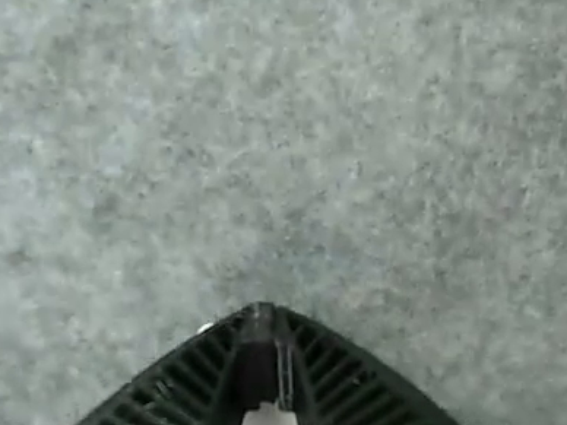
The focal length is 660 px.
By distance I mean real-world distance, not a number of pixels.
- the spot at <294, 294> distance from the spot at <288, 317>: 0.6 cm
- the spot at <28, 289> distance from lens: 12.0 cm
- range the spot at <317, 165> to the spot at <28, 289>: 5.6 cm
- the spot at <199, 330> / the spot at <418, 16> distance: 7.1 cm
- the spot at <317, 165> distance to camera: 12.3 cm
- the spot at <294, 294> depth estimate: 12.3 cm
